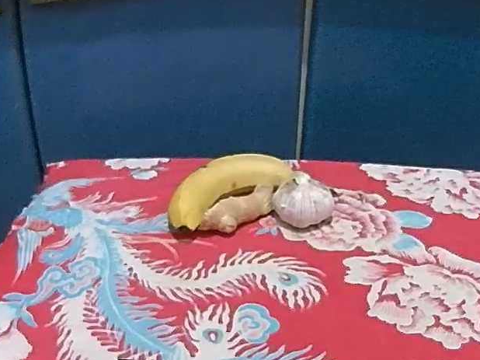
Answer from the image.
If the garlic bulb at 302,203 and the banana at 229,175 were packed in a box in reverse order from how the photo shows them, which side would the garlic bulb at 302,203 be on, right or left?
Left

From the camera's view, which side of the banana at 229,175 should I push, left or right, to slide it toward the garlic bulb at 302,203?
Left

